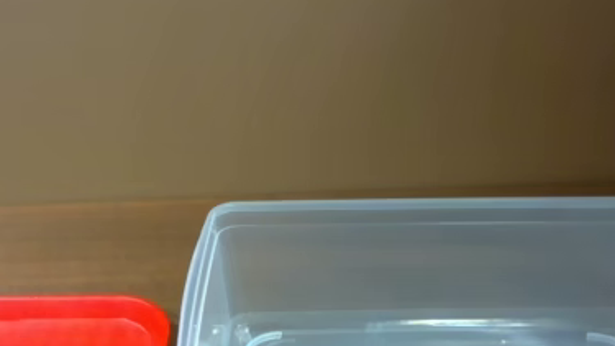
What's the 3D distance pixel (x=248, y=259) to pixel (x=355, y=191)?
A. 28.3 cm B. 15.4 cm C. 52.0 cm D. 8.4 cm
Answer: A.
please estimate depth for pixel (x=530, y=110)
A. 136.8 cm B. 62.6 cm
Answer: B.
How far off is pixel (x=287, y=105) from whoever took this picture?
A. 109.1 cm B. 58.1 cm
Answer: B.
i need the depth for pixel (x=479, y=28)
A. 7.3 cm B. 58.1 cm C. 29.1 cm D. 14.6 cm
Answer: B.
